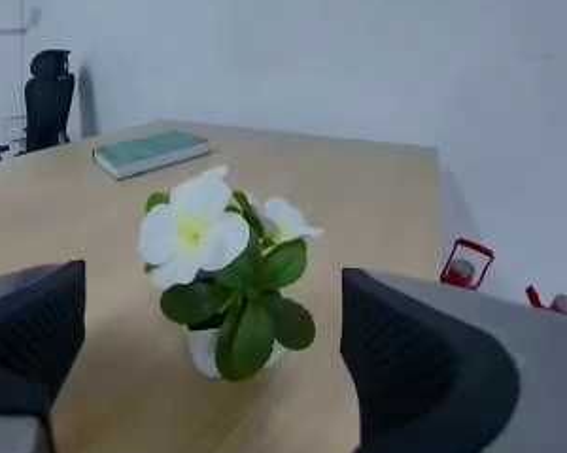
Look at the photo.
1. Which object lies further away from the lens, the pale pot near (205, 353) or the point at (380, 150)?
the point at (380, 150)
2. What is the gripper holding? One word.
Nothing
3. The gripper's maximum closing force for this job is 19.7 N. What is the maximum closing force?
19.7 N
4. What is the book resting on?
The light wooden table
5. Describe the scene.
A small potted plant with white flowers and green leaves stands on a light wooden table, between the dark jaws of a gripper. A teal-covered book lies farther back on the table. Behind it are a plain pale wall and a black office chair, with some red-framed objects off to the right.
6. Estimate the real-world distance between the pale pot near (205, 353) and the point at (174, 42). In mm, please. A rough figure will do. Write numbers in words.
one thousand ninety-two millimetres
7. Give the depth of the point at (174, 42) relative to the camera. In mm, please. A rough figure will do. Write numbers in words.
eight hundred seventy-four millimetres
